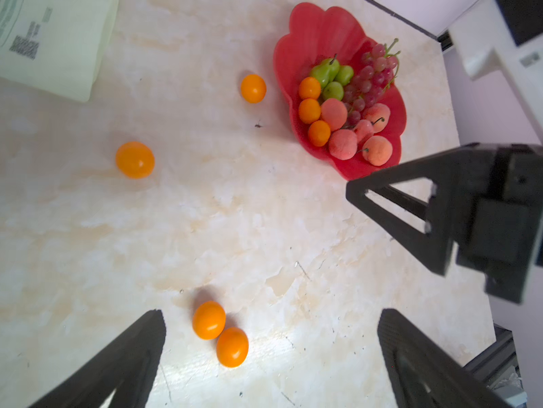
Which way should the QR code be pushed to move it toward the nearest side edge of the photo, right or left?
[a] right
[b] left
[b]

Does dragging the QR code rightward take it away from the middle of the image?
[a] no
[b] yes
[a]

